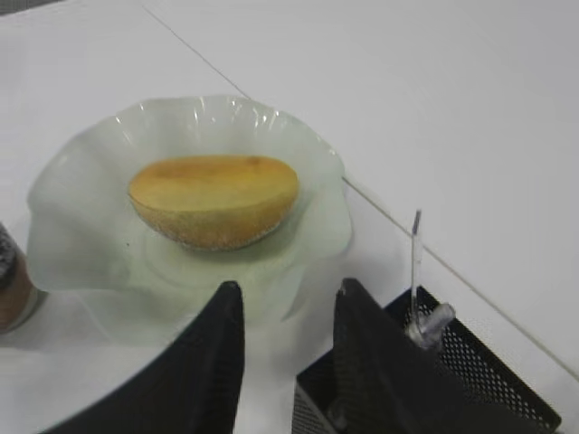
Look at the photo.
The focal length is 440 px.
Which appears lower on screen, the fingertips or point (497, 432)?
point (497, 432)
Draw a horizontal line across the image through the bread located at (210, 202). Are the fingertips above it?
no
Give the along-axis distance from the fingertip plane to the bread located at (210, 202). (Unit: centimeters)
approx. 17.2 cm
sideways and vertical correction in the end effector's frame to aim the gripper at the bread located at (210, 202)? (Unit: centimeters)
4.8 cm left and 5.2 cm down
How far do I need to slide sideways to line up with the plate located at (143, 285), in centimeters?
10.0 cm left
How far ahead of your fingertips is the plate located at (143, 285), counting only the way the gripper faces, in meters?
approx. 0.166 m
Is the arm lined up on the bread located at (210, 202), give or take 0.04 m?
no
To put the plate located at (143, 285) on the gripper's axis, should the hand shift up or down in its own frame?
down
